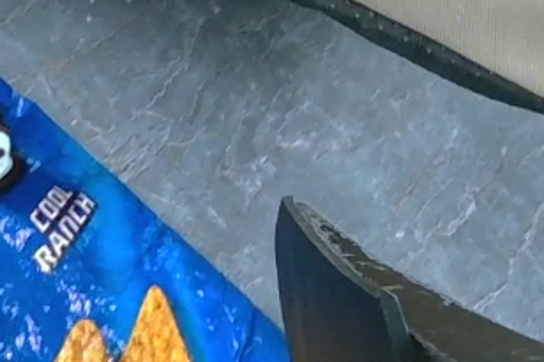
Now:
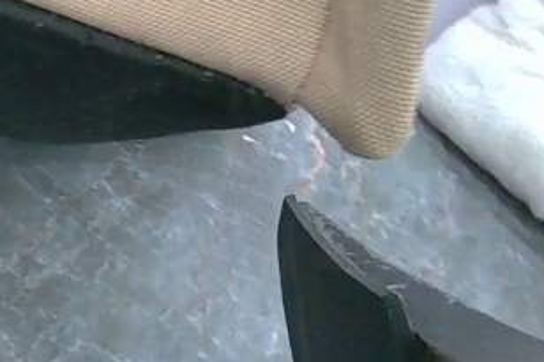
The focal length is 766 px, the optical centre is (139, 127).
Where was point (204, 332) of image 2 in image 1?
[401, 116]
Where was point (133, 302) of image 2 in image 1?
[349, 79]
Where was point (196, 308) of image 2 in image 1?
[398, 95]
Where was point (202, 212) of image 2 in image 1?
hidden
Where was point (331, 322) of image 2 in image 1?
on the gripper
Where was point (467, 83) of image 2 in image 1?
out of view
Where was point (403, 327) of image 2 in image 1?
on the gripper
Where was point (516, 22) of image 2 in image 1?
out of view
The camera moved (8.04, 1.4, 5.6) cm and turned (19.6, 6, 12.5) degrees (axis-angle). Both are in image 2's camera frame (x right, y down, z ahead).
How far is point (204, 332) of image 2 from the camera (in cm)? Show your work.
Match in image 1: (401, 116)
Lens distortion: small
Without the rotation = (401, 116) rotated by (-19.6, -6, -12.5) degrees = (343, 331)
Parallax in x = 343 - 204 = 139 px
Pixels from centre = 343 - 139 = 204 px
Depth = (focal length * move right - pixels from centre * move ahead) / parallax = (766 * 8.04 - 204 * 5.6) / 139 = (6158.64 - 1142.4) / 139 = 5016.24 / 139 = 36.1 cm
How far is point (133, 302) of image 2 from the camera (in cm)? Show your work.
Match in image 1: (349, 79)
Lens distortion: small
Without the rotation = (349, 79) rotated by (-19.6, -6, -12.5) degrees = (283, 306)
Parallax in x = 283 - 133 = 150 px
Pixels from centre = 283 - 139 = 144 px
Depth = (focal length * move right - pixels from centre * move ahead) / parallax = (766 * 8.04 - 144 * 5.6) / 150 = (6158.64 - 806.4) / 150 = 5352.24 / 150 = 35.7 cm
